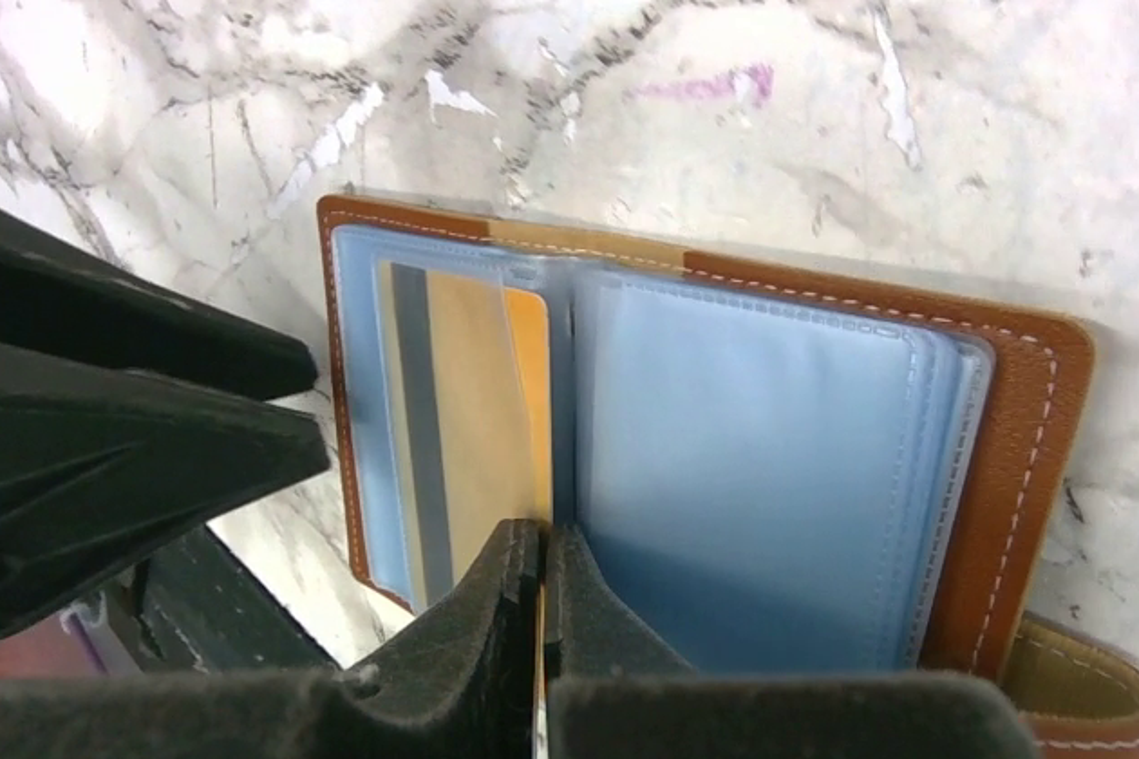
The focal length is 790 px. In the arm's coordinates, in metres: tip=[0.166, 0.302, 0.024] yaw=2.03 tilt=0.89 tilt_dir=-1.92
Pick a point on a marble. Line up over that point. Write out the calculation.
Marble: pixel (1062, 152)
Going straight down, the gripper lands at: (590, 518)
Offset right in the picture ≈ 0.075 m
Offset up in the picture ≈ 0.066 m
Picture right, in the arm's axes = (cos(yaw), sin(yaw)) = (cos(2.03), sin(2.03)) = (-0.443, 0.896)
Picture up, in the arm's axes = (-sin(yaw), cos(yaw)) = (-0.896, -0.443)
Move = offset right · picture right + offset up · picture up = 0.075 · (-0.443, 0.896) + 0.066 · (-0.896, -0.443) = (-0.092, 0.038) m
New position = tip + move = (0.166, 0.302) + (-0.092, 0.038) = (0.074, 0.340) m
Length of the move = √((-0.092)² + 0.038²) = 0.100 m
Lined up already (within 0.02 m)? 0.100 ≥ 0.02, so no
